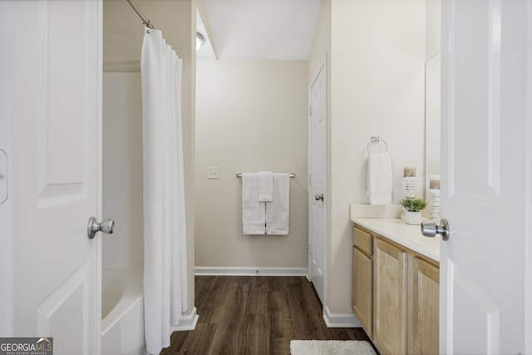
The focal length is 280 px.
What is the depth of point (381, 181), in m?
1.895
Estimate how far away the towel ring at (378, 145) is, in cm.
196.0
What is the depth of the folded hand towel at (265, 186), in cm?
296.5
